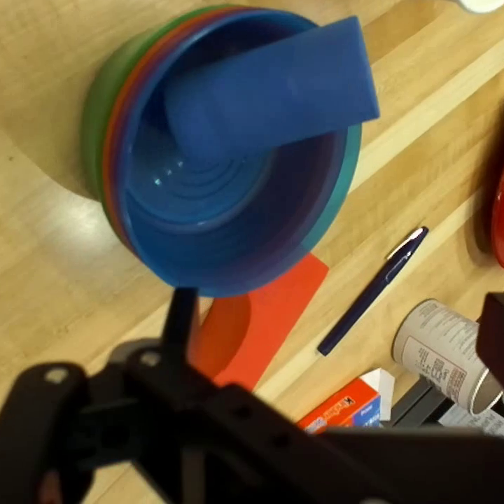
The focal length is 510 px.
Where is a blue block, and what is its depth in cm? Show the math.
Pixel: (283, 91)
Edges: (257, 47), (283, 145)
Span in pixels = sqrt((283 - 257)^2 + (145 - 47)^2) = 101 px
True span ≈ 3.8 cm
Distance = focal length * true span / span in pixels = 510 * 3.8 / 101 = 19.2 cm
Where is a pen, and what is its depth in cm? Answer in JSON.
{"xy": [374, 290], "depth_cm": 42.5}
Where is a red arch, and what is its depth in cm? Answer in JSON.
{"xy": [283, 314], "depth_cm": 30.9}
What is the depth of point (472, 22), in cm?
37.3
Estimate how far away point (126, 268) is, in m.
0.272
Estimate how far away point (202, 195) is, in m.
0.253
